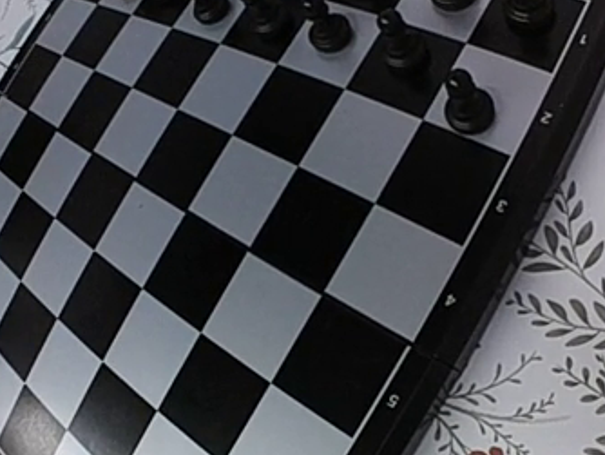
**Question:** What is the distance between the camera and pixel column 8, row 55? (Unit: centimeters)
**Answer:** Close to 34 cm.

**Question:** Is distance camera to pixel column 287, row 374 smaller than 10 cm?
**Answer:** nope

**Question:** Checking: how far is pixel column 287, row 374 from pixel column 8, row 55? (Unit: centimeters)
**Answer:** Looks like 28 cm.

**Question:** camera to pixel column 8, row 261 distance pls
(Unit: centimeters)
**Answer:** Looks like 26 cm.

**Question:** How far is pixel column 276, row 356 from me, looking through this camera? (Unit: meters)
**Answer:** Maybe 0.19 m.

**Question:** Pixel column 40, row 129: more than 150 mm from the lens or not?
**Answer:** yep

